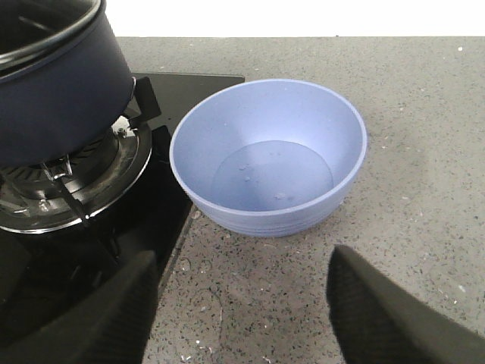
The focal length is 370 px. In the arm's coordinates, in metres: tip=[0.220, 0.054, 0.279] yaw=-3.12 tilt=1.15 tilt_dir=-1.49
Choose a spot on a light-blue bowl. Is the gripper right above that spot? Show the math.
Light-blue bowl: at (269, 155)
Spot straight below the gripper: below the image
Gap right in the image ≈ 0.006 m
Gap up in the image ≈ 0.195 m
Image right, in the arm's axes = (cos(yaw), sin(yaw)) = (cos(-3.12), sin(-3.12)) = (-1.000, -0.022)
Image up, in the arm's axes = (-sin(yaw), cos(yaw)) = (0.022, -1.000)
Move = gap right × image right + gap up × image up = 0.006 × (-1.000, -0.022) + 0.195 × (0.022, -1.000) = (-0.002, -0.195) m
Goal = tip + move = (0.220, 0.054) + (-0.002, -0.195) = (0.218, -0.141) m
Length of the move = √((-0.002)² + (-0.195)²) = 0.195 m
Lined up (within 0.02 m)? 0.195 ≥ 0.02, so no
